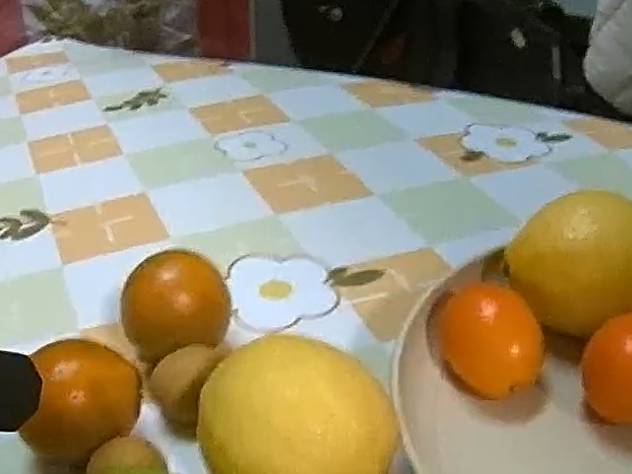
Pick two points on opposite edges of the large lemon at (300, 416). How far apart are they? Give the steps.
Physical span: about 5.4 cm
Opposite edges: (209, 470), (372, 376)
Span in the image = sqrt((372 - 209)^2 + (470 - 376)^2) = 188 px
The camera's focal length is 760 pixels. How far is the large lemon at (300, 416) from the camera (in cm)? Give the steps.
Depth = focal length * physical span / span in the image = 760 * 5.4 / 188 = 21.8 cm
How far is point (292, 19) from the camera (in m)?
1.444
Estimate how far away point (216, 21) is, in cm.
114.0
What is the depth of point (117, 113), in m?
0.505
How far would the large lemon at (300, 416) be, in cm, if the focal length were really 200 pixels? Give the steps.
Depth = focal length * physical span / span in the image = 200 * 5.4 / 188 = 5.7 cm
